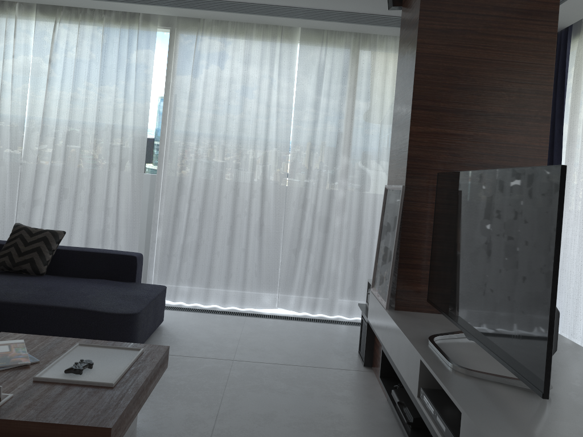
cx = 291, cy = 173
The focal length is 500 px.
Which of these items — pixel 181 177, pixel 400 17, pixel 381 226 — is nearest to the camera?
pixel 381 226

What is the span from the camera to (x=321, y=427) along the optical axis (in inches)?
95.8

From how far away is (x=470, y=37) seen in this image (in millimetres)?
2850

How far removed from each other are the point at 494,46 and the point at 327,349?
7.54 ft

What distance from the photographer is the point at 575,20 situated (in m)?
3.74

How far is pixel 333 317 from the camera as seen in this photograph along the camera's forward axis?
448 centimetres

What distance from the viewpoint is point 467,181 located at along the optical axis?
228 cm

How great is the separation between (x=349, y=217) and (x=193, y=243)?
1.43 meters

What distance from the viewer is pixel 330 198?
14.7 feet

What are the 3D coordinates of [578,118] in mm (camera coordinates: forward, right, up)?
(3807, 2170, 421)

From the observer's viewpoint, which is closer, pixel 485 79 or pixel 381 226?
pixel 485 79

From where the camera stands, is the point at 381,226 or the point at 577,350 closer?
the point at 577,350

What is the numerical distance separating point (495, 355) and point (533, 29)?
6.25ft

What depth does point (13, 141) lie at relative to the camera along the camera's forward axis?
4.54 meters

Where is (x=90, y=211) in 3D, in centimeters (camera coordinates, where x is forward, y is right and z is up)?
(450, -179, -34)

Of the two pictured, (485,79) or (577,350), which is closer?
(577,350)

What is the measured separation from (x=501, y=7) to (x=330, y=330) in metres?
2.68

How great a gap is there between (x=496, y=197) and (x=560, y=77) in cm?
251

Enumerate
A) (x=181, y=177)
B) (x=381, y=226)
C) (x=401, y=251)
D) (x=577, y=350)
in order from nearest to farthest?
(x=577, y=350), (x=401, y=251), (x=381, y=226), (x=181, y=177)

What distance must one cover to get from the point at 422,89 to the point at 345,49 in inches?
70.8

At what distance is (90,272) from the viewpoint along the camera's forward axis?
3.88 metres

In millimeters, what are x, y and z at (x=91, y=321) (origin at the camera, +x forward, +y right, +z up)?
(3037, -1209, -895)

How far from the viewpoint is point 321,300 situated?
14.8 ft
